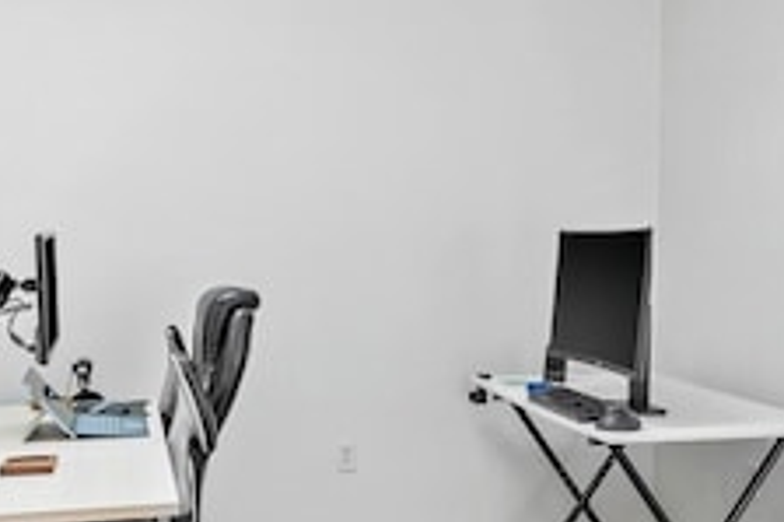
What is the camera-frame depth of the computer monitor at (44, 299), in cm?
291.6
